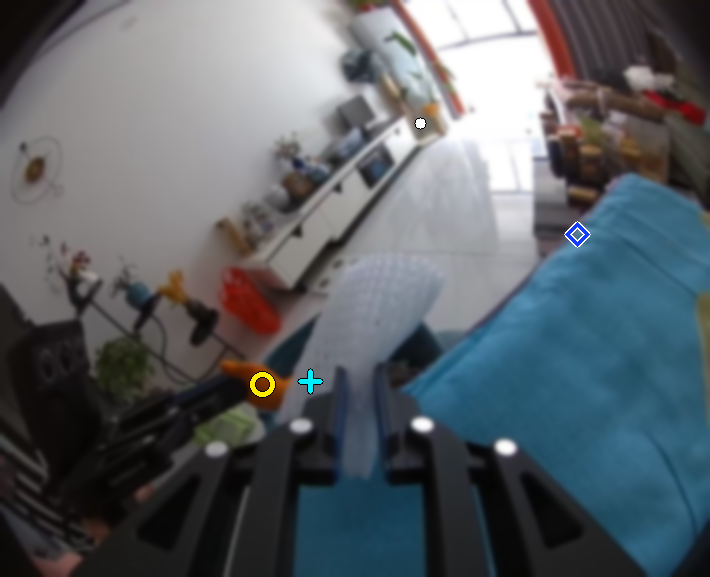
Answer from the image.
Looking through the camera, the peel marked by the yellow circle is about 15 cm away.
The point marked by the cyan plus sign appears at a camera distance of 14 cm.
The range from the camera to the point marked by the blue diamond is 15 cm.
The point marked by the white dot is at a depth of 241 cm.
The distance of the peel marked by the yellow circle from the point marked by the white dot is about 313 cm.
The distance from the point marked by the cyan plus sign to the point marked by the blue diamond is 21 cm.
